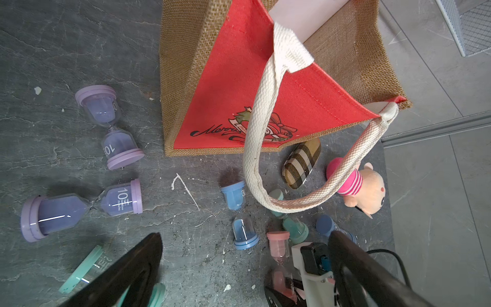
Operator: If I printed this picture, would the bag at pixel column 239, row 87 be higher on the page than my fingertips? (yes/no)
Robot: yes
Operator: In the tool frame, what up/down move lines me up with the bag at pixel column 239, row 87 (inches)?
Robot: 2.3 up
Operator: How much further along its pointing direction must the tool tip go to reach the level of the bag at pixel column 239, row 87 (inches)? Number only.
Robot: 4.9
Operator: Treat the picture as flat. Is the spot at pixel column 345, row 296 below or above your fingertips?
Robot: below
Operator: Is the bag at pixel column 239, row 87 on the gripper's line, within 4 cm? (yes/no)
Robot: no
